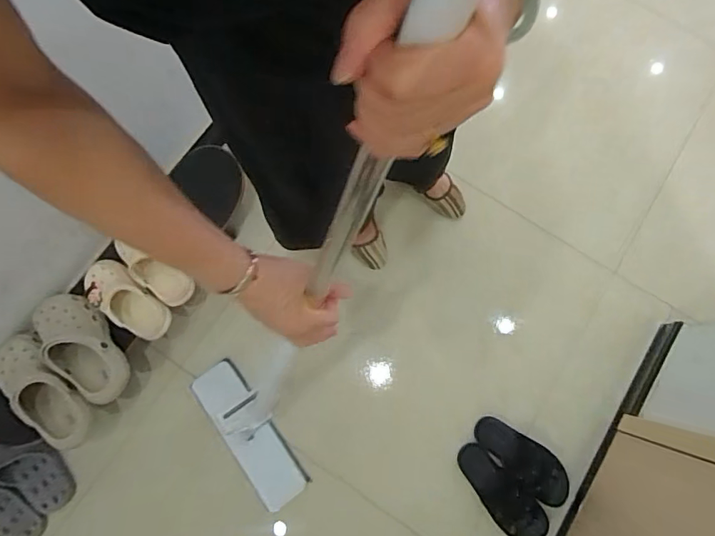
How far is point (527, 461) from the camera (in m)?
1.032
